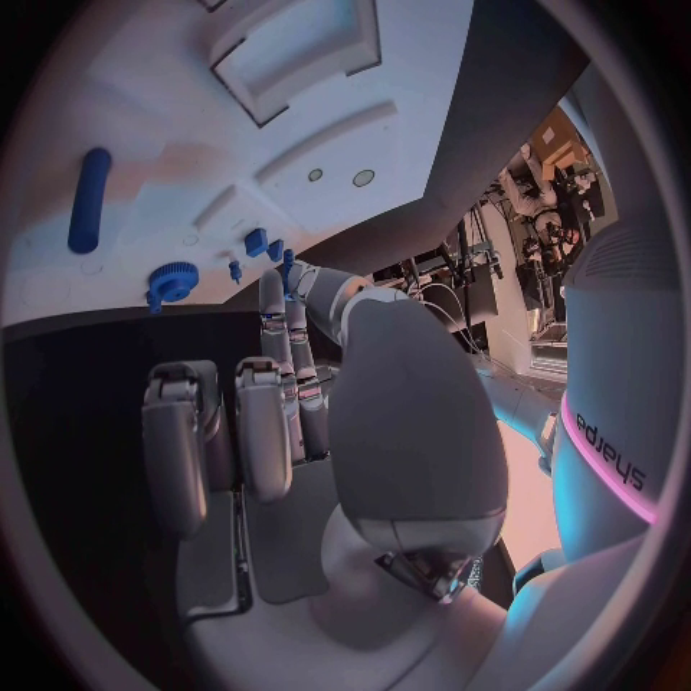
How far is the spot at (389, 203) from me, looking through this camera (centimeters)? ~23.2 cm
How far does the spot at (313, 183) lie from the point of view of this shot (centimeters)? ~14.7 cm
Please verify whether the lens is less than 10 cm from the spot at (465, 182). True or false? false
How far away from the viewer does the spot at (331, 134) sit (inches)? ~4.1 in
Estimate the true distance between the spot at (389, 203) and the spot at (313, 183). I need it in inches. ~5.2 in
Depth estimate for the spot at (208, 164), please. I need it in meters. ~0.089 m
